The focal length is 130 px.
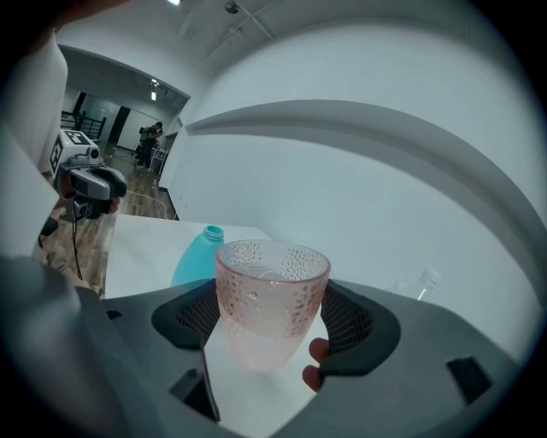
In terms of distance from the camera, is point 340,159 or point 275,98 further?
point 275,98

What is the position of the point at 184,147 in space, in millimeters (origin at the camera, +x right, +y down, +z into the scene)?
(-1790, -1432, 2143)

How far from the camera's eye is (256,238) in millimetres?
585

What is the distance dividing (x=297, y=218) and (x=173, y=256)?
0.54 metres

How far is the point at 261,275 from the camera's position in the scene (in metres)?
0.10

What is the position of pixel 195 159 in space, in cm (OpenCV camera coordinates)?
(-108.3, -82.3, 157.7)

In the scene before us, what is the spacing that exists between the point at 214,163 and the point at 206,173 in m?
0.16

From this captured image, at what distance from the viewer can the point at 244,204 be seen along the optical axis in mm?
879

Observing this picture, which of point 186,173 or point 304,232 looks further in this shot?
point 186,173

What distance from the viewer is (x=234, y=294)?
0.201 feet

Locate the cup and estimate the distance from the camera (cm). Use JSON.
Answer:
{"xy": [272, 296], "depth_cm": 5.4}

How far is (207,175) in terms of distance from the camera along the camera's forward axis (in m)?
1.27

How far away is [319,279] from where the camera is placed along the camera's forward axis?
2.54 inches

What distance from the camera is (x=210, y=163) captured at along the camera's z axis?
4.157ft

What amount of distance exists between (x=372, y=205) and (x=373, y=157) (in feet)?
0.73

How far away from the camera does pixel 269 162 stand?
79.5cm

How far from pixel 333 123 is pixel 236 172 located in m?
0.76

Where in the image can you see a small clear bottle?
(425,281)

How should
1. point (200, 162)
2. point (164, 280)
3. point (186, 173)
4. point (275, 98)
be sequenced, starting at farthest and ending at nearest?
1. point (186, 173)
2. point (200, 162)
3. point (275, 98)
4. point (164, 280)
